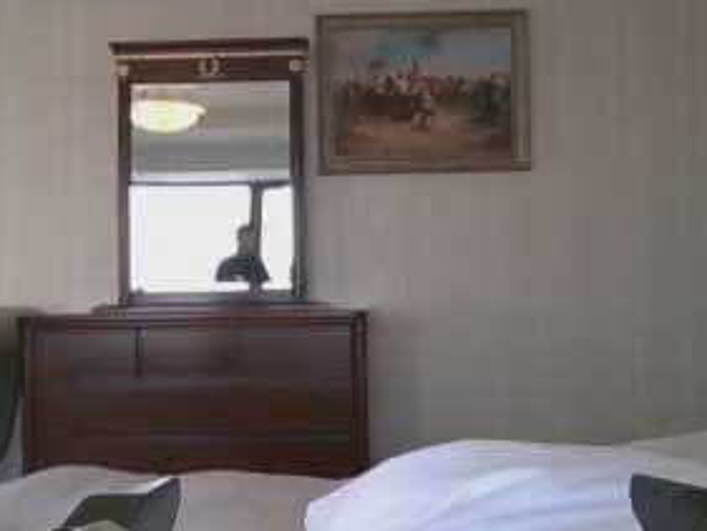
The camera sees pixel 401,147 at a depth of 358.4 cm.
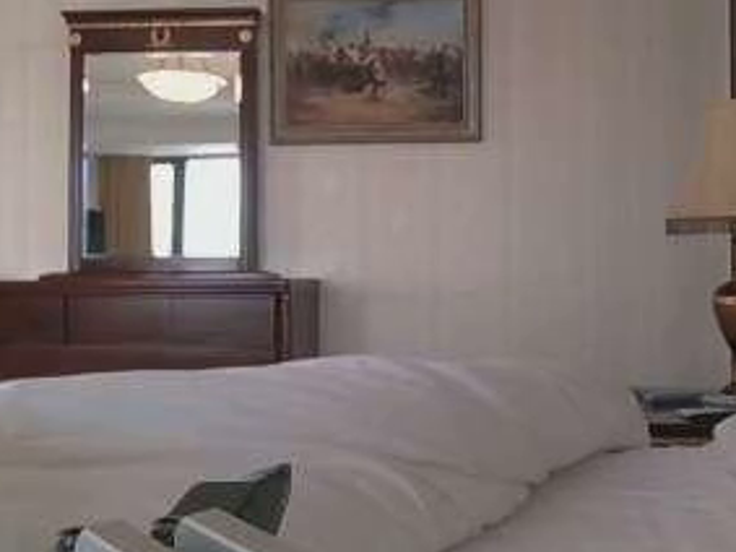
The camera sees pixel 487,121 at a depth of 363.1 cm.
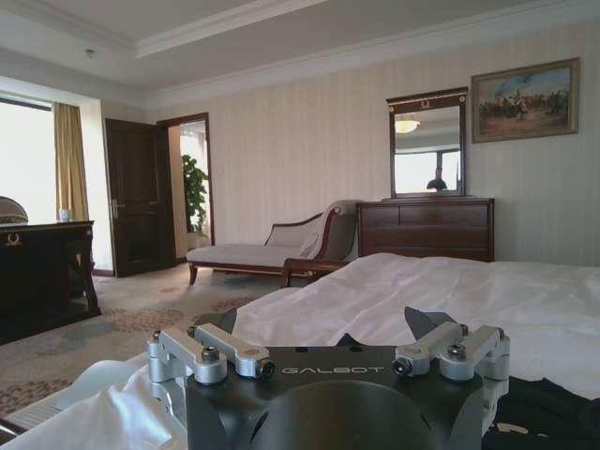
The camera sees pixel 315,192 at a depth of 396.7 cm.
